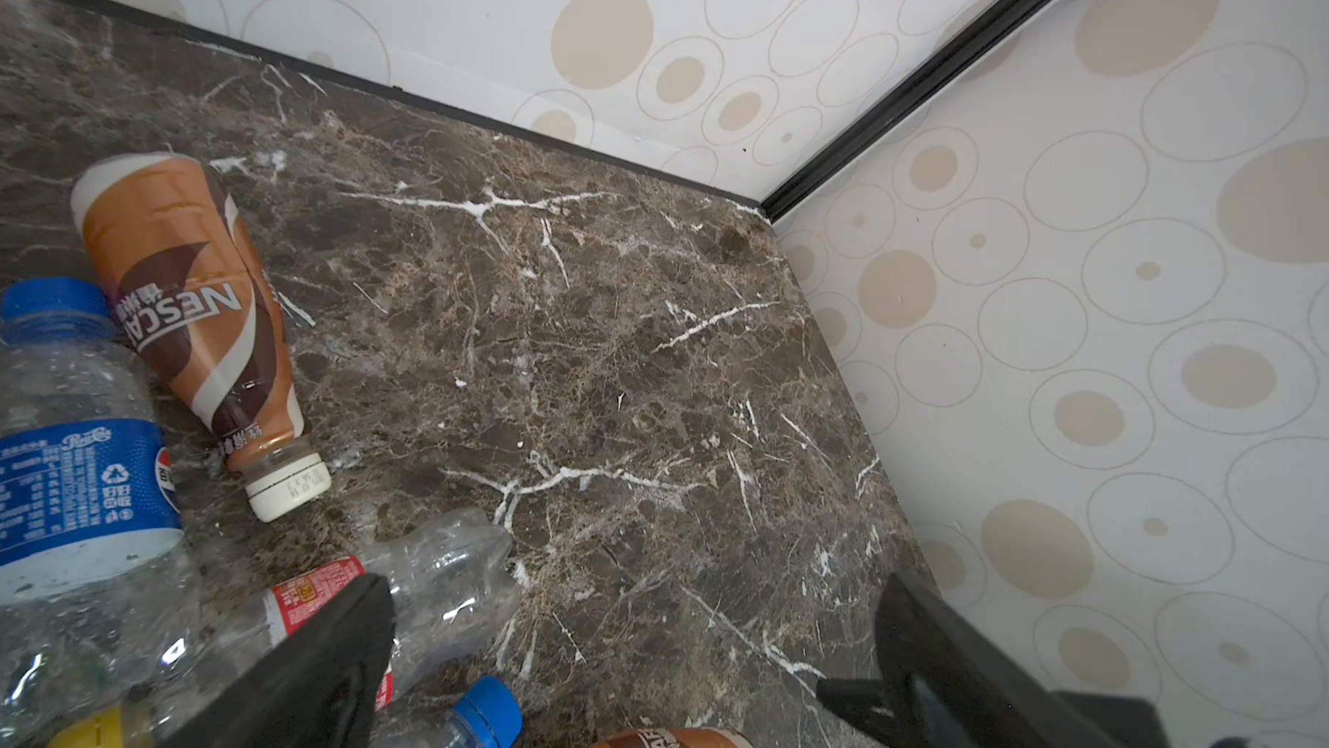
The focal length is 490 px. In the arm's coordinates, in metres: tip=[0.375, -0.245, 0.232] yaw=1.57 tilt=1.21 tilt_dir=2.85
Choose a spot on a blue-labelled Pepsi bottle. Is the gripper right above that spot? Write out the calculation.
Blue-labelled Pepsi bottle: pixel (59, 493)
Where the gripper would land: (348, 676)
Offset right in the picture ≈ -0.117 m
Offset up in the picture ≈ 0.042 m
Picture right, in the arm's axes = (cos(yaw), sin(yaw)) = (cos(1.57), sin(1.57)) = (0.001, 1.000)
Picture up, in the arm's axes = (-sin(yaw), cos(yaw)) = (-1.000, 0.001)
Move = offset right × picture right + offset up × picture up = -0.117 × (0.001, 1.000) + 0.042 × (-1.000, 0.001) = (-0.042, -0.117) m
Target = tip + move = (0.375, -0.245) + (-0.042, -0.117) = (0.333, -0.362) m
Distance to move = √((-0.042)² + (-0.117)²) = 0.124 m
Lined up (within 0.02 m)? 0.124 ≥ 0.02, so no
